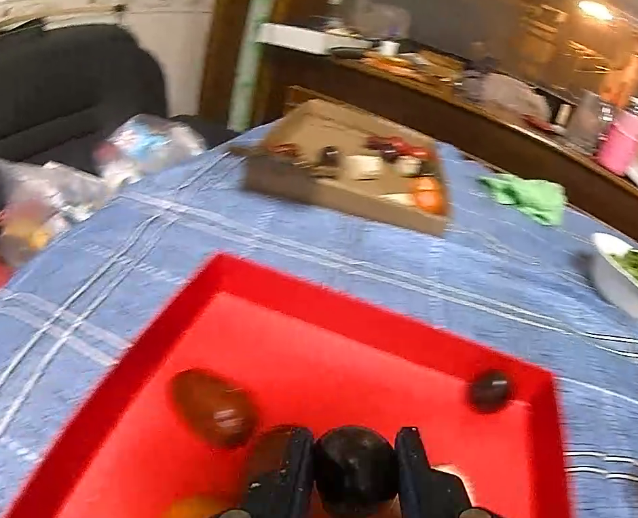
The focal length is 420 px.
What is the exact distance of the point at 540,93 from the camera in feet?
3.156

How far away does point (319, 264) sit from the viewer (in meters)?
0.331

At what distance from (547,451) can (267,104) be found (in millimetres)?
1206

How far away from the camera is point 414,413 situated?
222mm

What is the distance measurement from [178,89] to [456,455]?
156.2cm

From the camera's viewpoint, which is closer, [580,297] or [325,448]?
[325,448]

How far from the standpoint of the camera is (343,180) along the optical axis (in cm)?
47.0

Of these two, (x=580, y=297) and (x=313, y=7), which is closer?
(x=580, y=297)

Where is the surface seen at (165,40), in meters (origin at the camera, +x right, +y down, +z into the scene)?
(-0.553, -0.803, 1.283)

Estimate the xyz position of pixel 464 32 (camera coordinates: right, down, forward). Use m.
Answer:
(0.377, -0.644, 0.985)

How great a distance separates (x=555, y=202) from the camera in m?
0.582

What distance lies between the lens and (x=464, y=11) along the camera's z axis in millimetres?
958

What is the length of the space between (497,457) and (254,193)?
0.987 feet

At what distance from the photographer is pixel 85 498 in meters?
0.141

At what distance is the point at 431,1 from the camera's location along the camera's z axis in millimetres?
995

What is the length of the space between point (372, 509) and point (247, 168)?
1.076 feet

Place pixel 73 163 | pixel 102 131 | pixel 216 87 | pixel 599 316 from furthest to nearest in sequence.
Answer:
pixel 216 87 → pixel 102 131 → pixel 73 163 → pixel 599 316

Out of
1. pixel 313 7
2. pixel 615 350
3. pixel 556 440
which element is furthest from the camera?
pixel 313 7

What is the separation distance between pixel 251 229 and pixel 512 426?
25.0cm

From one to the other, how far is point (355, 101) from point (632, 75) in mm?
723

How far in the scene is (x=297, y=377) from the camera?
22.9cm

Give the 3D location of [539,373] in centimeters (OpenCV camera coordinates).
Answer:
(14.0, 6.9, 23.1)
